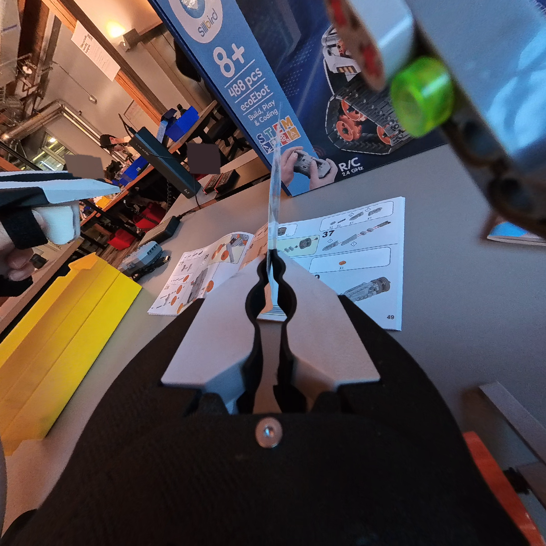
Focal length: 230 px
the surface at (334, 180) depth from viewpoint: 27.4 cm
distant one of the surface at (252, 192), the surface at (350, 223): the surface at (252, 192)
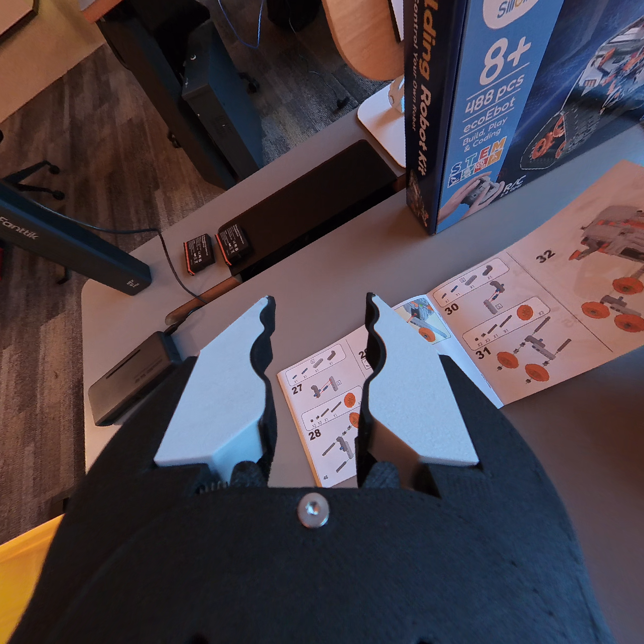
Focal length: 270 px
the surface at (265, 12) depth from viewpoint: 204.2 cm
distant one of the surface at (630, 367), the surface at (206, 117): the surface at (206, 117)
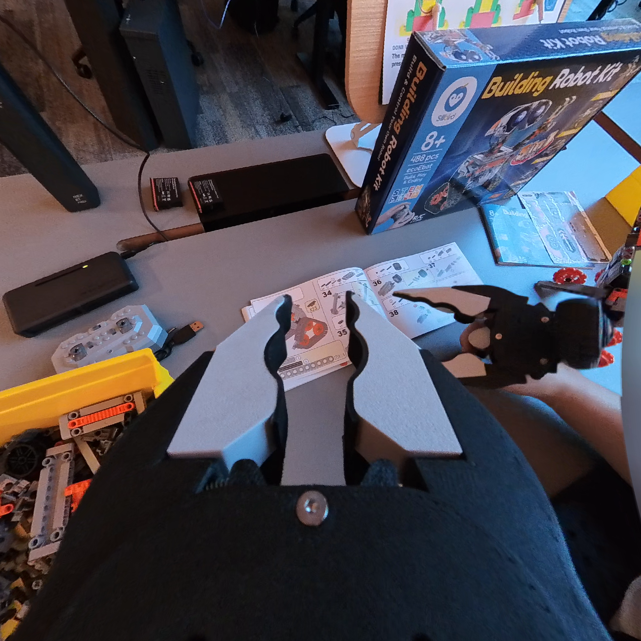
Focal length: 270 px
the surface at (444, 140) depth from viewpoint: 31.0 cm
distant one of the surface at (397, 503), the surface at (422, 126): the surface at (422, 126)
